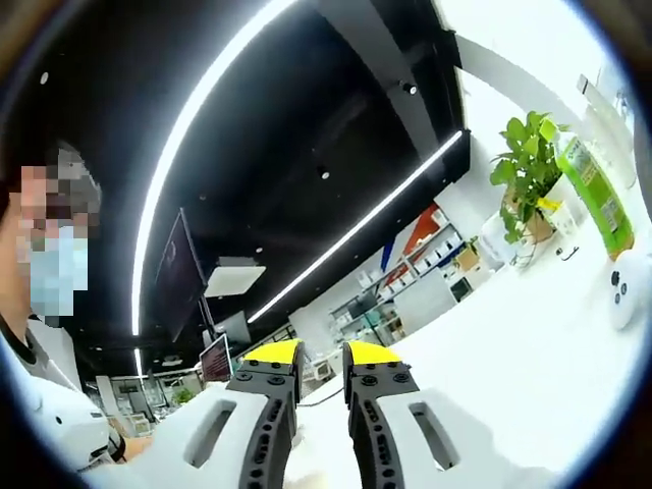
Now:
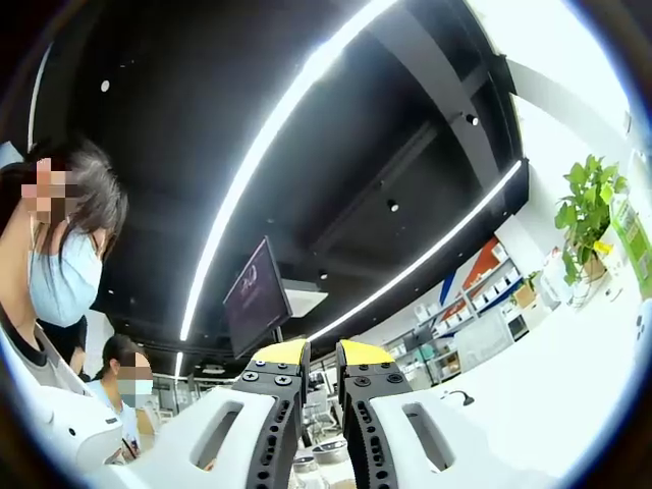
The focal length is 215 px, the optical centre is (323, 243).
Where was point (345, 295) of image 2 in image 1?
[284, 268]
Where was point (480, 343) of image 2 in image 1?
[425, 306]
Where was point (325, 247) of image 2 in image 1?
[258, 219]
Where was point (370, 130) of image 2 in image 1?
[300, 99]
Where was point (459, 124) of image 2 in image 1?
[396, 93]
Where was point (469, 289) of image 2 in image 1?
[410, 254]
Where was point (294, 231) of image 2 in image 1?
[226, 206]
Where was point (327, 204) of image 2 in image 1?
[256, 175]
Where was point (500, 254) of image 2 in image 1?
[440, 219]
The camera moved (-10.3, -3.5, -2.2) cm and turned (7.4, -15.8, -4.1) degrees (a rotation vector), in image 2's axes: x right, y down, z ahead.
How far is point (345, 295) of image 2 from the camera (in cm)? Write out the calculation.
Same point in image 1: (284, 268)
Lens distortion: small
Corrected for the turn = (284, 268) rotated by (-7.4, 15.8, 4.1) degrees = (341, 296)
Parallax in x = 341 - 345 = -4 px, too small to triangulate
Depth by eye: about 431.4 cm
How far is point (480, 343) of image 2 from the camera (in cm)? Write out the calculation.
Same point in image 1: (425, 306)
Lens distortion: too large to triangulate
Depth by eye: about 109.0 cm
